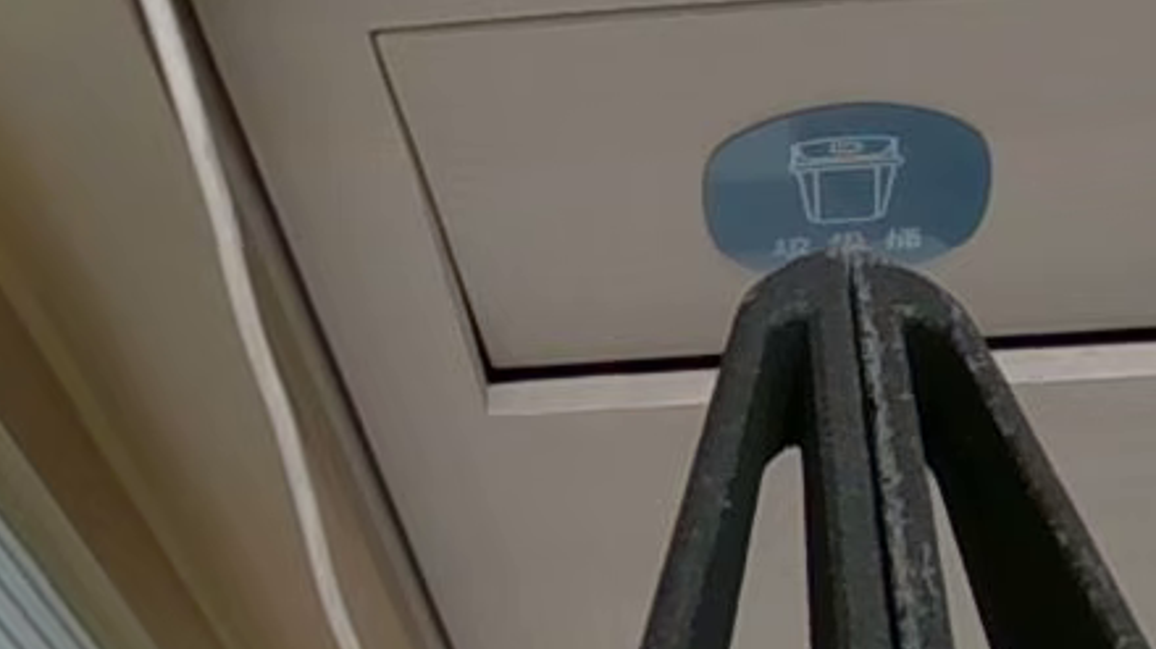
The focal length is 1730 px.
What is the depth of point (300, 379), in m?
0.622
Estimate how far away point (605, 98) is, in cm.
55.3
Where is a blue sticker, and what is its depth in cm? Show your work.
Pixel: (844, 172)
Endpoints: (702, 192), (988, 178)
Size in pixels = √((988 − 702)² + (192 − 178)²) = 286 px
True size ≈ 10.0 cm
Depth = focal length × true size ÷ size in pixels = 1730 × 10.0 ÷ 286 = 60.5 cm
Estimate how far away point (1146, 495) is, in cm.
75.0
